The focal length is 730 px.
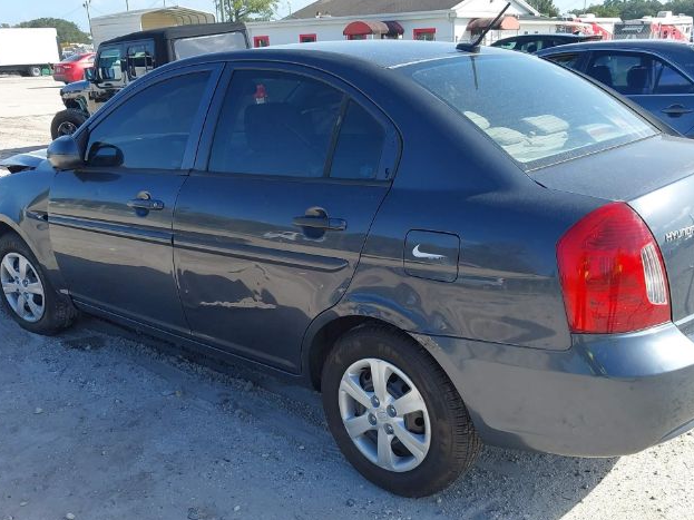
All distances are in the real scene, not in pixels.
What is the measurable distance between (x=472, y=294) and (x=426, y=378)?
40cm

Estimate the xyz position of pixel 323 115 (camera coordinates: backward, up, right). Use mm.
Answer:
(-3106, 609, -98)

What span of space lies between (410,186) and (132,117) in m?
1.99

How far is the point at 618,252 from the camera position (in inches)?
90.9

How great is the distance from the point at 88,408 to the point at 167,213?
1166 millimetres

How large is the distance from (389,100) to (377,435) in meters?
1.36

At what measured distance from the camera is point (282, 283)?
3.13 meters

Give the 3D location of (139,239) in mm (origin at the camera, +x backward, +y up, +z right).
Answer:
(-3775, 101, -1058)

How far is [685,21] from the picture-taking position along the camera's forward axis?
40.0 m

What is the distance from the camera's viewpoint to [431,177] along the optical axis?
267 cm

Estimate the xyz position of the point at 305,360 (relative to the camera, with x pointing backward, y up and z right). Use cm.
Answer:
(-318, -44, -18)

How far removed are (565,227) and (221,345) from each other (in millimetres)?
1877

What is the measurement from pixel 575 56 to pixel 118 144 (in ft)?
15.9

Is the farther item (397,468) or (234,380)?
(234,380)

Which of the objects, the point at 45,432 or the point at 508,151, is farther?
the point at 45,432

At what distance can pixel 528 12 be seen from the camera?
44.3m

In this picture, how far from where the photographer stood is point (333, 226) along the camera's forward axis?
2888 millimetres

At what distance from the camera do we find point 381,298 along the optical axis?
274 centimetres

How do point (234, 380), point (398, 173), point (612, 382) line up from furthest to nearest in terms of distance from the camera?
point (234, 380) > point (398, 173) > point (612, 382)

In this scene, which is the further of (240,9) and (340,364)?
(240,9)

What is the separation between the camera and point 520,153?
2.73 metres

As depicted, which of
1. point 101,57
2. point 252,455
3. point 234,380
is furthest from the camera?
point 101,57

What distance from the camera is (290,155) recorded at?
3.20 metres
